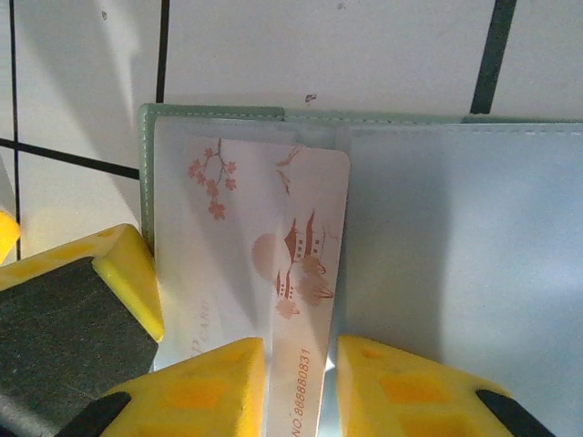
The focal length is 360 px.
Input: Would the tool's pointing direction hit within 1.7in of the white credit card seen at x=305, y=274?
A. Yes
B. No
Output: A.
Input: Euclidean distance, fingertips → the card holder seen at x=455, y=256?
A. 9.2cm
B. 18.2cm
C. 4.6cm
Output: C.
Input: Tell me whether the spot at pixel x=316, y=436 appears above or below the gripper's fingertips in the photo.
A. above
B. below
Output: B.
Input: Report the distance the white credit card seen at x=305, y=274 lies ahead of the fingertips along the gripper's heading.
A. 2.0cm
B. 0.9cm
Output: B.
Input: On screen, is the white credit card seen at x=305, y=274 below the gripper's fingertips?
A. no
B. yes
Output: A.
